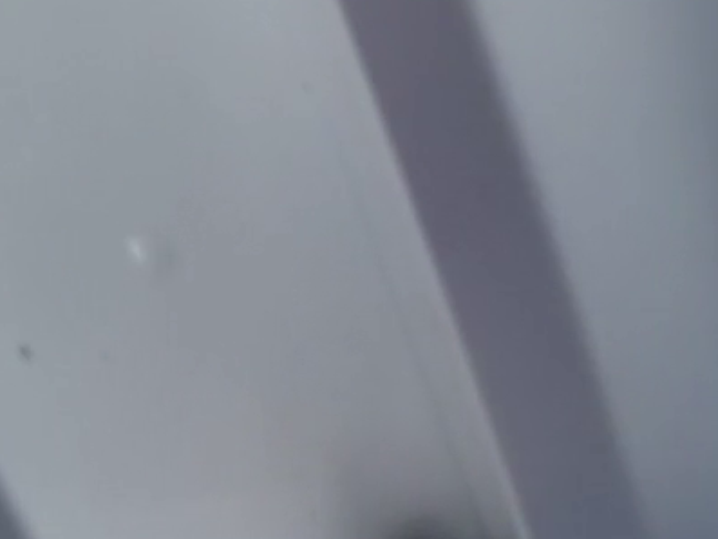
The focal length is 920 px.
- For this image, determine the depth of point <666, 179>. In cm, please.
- Maybe 12.4cm.
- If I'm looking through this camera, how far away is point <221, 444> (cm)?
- It's roughly 12.4cm from the lens.
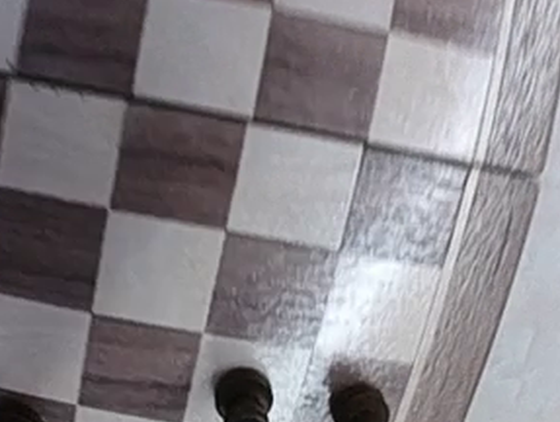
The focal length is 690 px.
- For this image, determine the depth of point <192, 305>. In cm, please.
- Maybe 18.2cm.
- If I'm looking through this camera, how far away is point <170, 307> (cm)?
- It's roughly 18.1cm from the lens.
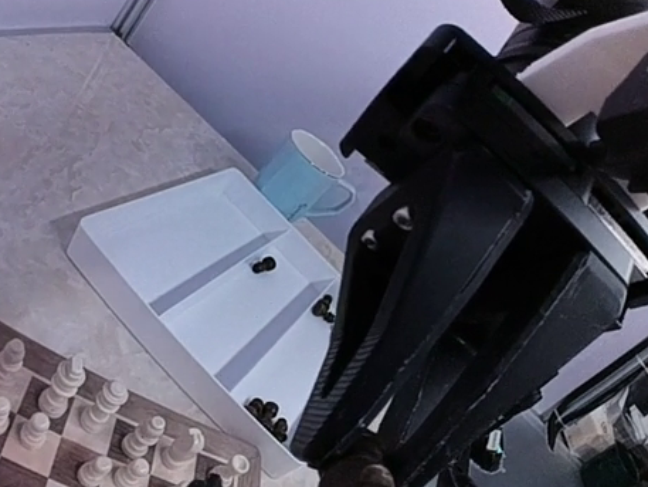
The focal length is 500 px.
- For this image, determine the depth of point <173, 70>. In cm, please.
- Maybe 79.4cm.
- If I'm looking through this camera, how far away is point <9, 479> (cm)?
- It's roughly 21.5cm from the lens.
